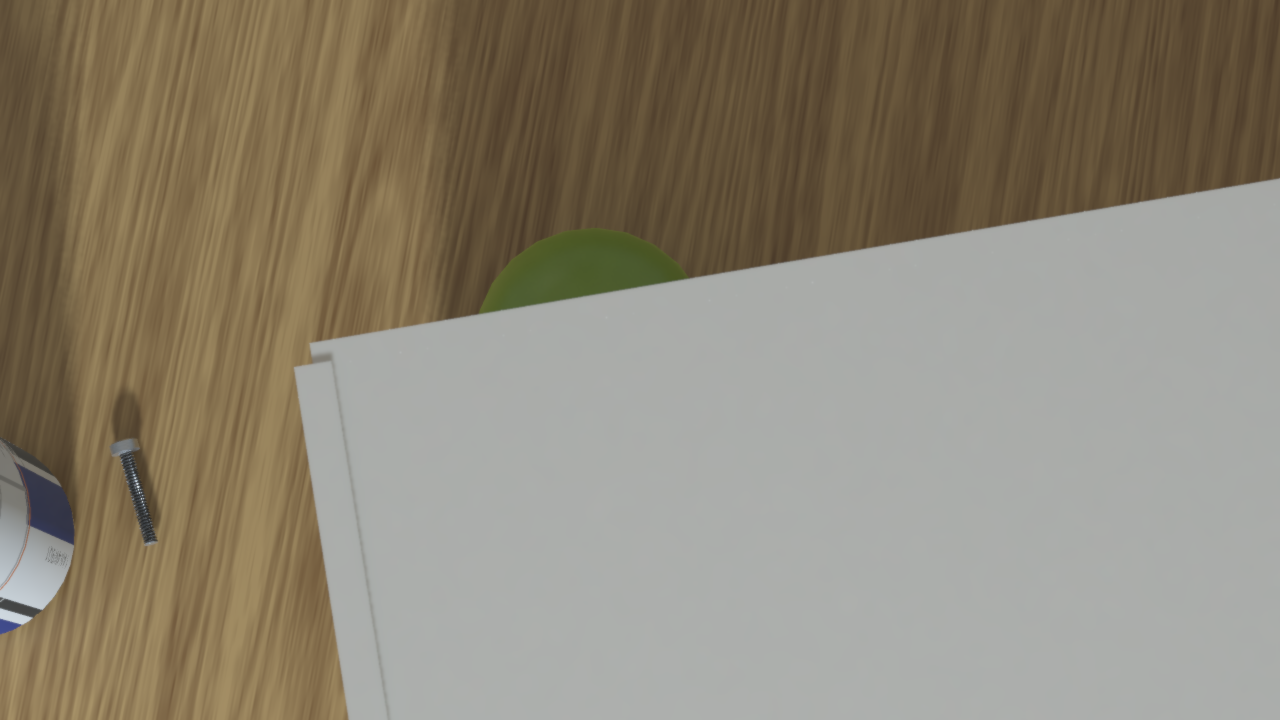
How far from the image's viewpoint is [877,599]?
1.457 feet

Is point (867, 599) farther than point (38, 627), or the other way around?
point (38, 627)

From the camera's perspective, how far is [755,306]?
0.451m

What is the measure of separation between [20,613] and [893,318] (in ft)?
1.133

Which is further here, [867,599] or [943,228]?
[943,228]

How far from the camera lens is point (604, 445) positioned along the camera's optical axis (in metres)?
0.448

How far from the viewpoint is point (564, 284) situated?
2.305ft

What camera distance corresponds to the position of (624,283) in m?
0.703

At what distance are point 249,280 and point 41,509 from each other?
0.092 meters

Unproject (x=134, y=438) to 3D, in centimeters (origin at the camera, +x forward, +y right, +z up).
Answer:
(74.6, -13.4, -2.1)

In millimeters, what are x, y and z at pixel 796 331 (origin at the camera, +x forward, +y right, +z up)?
(451, 25, 5)

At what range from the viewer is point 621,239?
2.346 feet

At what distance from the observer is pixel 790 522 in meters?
0.446

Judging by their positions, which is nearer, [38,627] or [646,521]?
[646,521]

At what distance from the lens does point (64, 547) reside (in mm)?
730

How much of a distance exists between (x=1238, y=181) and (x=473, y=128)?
0.683 feet

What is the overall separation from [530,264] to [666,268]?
0.035m
